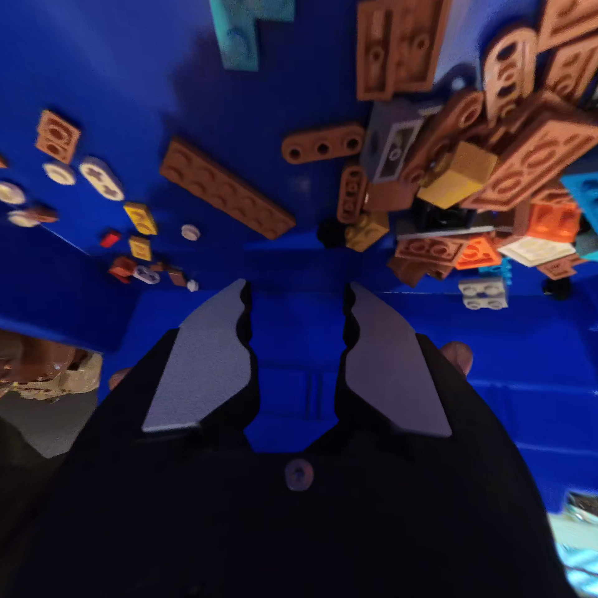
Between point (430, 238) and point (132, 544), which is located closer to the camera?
point (132, 544)

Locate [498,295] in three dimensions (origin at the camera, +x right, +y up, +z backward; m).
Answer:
(0.102, 0.002, -0.128)

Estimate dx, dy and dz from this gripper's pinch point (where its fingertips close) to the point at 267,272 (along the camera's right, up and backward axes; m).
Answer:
(-0.018, 0.007, -0.002)

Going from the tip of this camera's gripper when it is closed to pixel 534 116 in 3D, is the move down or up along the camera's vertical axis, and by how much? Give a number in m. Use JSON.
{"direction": "up", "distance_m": 0.036}

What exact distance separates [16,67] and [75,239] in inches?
3.44

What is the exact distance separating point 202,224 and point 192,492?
3.92 inches

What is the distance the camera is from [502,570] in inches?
1.56

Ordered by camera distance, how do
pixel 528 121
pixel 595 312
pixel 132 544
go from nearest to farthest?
1. pixel 132 544
2. pixel 528 121
3. pixel 595 312

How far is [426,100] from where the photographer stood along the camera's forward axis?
65 millimetres

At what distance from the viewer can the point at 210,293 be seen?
0.556ft

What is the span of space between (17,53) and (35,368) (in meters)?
0.192

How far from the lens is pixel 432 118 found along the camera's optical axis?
2.62 inches

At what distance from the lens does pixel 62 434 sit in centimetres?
37.2

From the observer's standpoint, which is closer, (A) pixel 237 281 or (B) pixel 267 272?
(A) pixel 237 281

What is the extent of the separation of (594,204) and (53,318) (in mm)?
220

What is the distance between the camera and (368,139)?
71 millimetres

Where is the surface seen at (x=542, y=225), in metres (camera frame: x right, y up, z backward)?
(0.084, 0.025, -0.086)

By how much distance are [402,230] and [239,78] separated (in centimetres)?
7.4

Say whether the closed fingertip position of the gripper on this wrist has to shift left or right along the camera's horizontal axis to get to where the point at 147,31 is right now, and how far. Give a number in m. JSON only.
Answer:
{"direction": "left", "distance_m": 0.032}

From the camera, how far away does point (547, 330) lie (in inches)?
5.31

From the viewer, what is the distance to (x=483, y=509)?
49 millimetres

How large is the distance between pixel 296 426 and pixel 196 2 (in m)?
0.156

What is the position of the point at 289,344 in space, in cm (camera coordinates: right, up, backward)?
(-0.6, -2.8, -15.4)

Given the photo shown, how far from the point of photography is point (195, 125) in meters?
0.072

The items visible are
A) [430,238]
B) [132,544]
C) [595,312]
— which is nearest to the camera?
[132,544]

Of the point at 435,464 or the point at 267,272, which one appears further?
the point at 267,272

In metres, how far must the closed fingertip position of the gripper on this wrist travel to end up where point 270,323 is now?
0.033
